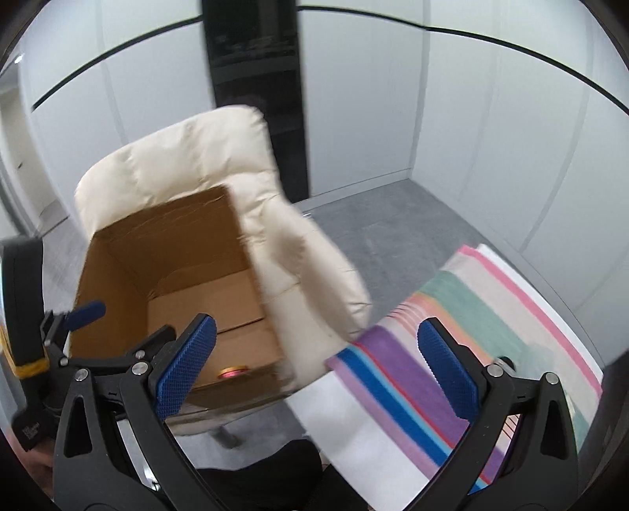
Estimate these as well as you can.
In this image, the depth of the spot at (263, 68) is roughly 72.0 centimetres.
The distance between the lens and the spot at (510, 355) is 30.0 centimetres.
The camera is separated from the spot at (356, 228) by 121.9 centimetres.
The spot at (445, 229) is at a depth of 118.8 centimetres.
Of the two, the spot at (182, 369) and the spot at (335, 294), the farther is the spot at (335, 294).
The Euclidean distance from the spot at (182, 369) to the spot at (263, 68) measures 98.7 centimetres.
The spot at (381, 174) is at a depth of 141.2 centimetres.
